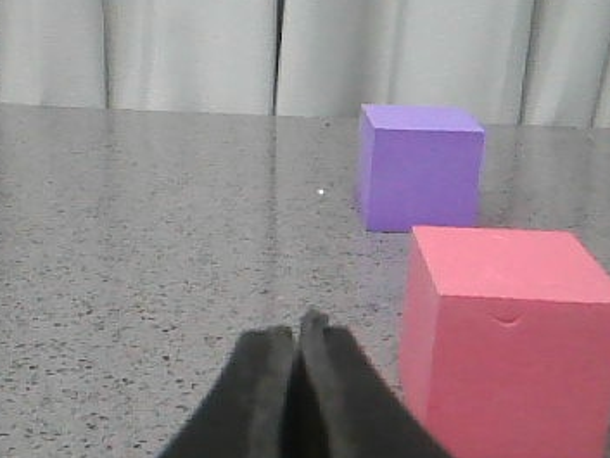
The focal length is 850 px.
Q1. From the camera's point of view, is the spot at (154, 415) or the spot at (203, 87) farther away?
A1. The spot at (203, 87).

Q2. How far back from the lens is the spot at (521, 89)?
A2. 716 mm.

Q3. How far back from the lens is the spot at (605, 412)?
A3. 275 mm.

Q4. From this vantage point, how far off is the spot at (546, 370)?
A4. 270 mm.

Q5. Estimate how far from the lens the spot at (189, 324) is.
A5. 363 mm.

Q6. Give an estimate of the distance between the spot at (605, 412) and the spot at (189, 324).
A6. 170 mm.

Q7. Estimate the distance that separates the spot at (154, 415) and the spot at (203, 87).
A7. 468 mm.

